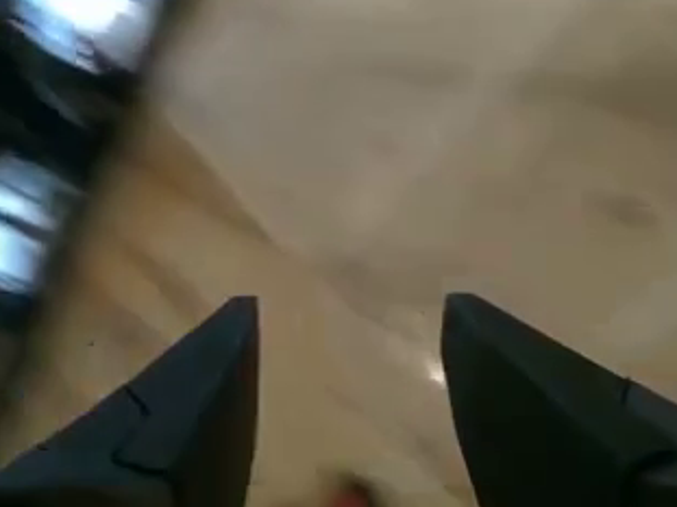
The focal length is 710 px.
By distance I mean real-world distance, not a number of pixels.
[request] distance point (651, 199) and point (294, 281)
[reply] roughly 199 millimeters
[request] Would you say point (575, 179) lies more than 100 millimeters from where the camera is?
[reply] Yes.
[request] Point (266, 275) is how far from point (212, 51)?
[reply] Straight line: 243 millimeters.
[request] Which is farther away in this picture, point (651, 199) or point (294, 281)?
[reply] Looks like point (294, 281).
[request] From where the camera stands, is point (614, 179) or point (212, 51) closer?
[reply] Point (614, 179) is in front.
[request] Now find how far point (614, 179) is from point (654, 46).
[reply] The distance is about 56 millimeters.
